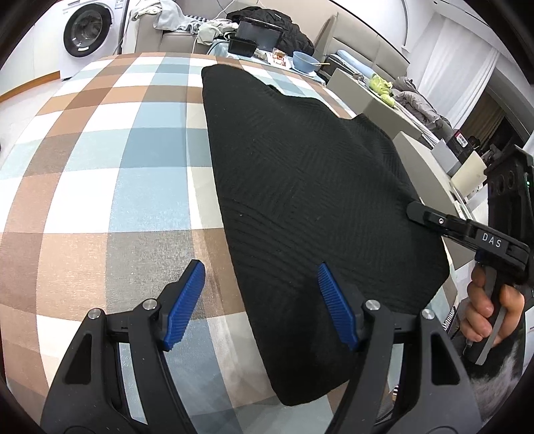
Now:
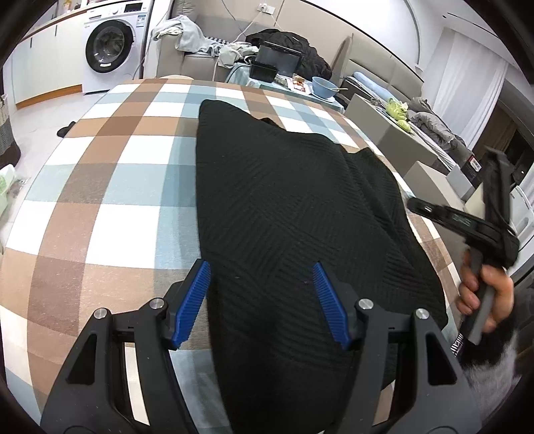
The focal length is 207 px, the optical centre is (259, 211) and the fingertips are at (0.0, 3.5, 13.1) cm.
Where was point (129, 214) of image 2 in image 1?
[87, 178]
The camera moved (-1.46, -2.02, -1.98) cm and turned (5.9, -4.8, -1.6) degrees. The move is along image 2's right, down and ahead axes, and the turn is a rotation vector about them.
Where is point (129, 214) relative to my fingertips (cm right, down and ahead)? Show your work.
In image 1: (87, 178)
Lens distortion: too large to triangulate
Depth ≈ 16.5 cm
Right of the camera ≈ -12.2 cm
Down from the camera ≈ 0.3 cm
From the fingertips = (right, down, depth) - fingertips = (-12.2, 0.3, 16.5) - (0.0, 3.5, 13.1) = (-12.2, -3.2, 3.4) cm
Would the fingertips close on that exact spot? no
